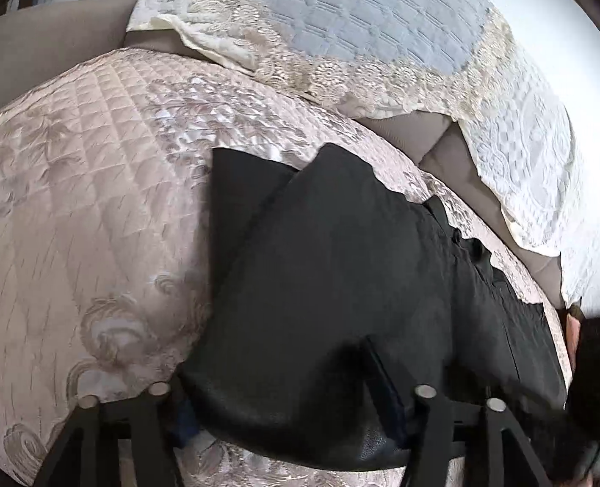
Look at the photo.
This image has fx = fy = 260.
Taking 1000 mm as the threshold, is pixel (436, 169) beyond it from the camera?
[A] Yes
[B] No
[B]
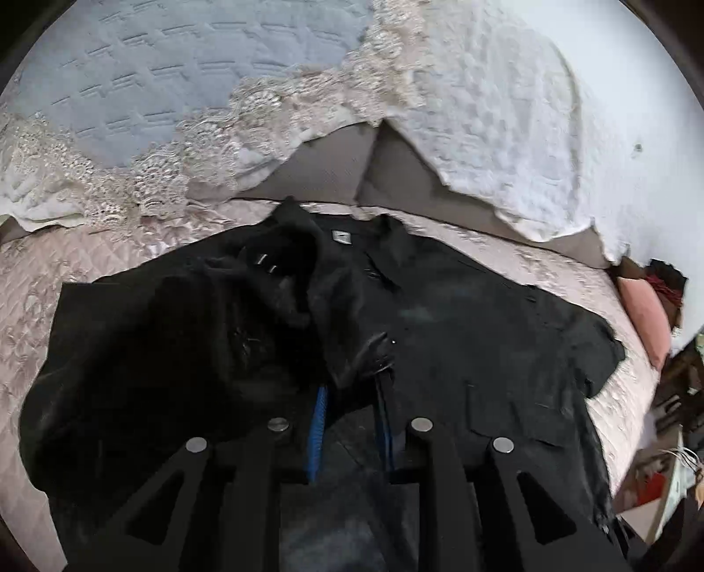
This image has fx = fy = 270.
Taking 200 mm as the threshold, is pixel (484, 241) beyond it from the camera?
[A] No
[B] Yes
[B]
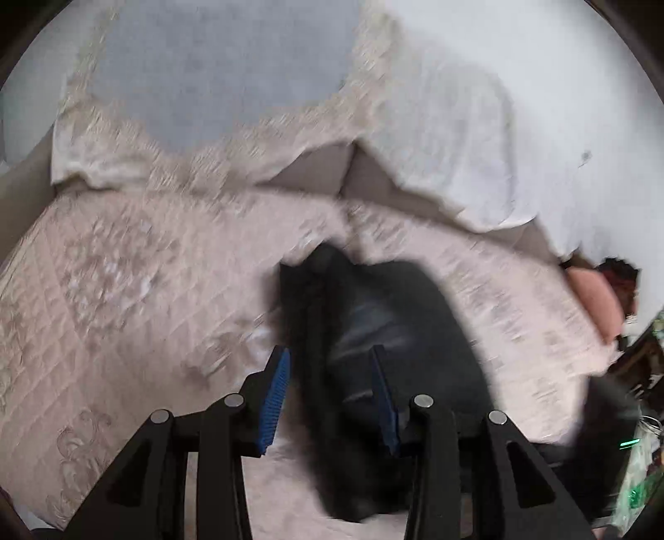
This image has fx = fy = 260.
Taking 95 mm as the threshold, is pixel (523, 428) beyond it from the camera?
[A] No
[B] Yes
[B]
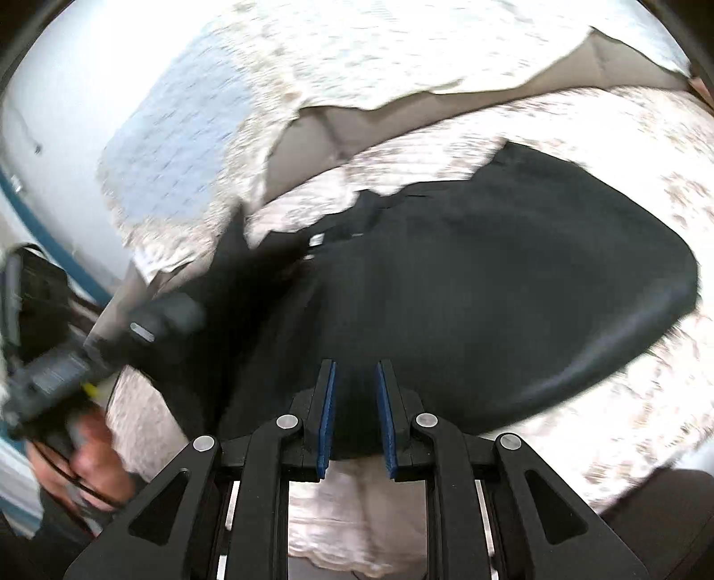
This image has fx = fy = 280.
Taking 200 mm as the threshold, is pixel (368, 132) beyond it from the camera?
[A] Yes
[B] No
[A]
